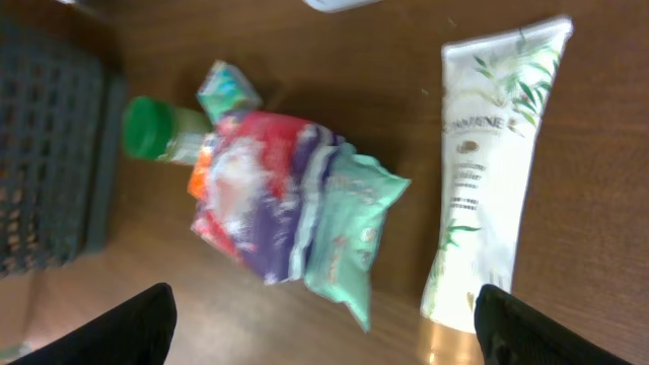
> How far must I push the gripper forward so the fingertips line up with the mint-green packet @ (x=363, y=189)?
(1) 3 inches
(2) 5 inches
(2)
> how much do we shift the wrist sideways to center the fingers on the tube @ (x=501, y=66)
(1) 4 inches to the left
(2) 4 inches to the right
(2)
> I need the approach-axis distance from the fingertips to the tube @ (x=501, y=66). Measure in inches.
6 inches
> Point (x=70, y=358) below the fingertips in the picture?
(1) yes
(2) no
(1)
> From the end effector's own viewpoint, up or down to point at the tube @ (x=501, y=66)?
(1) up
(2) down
(1)
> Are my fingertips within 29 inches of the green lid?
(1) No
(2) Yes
(2)
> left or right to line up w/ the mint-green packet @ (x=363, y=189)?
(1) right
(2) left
(1)
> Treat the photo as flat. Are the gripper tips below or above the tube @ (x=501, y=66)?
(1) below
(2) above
(1)
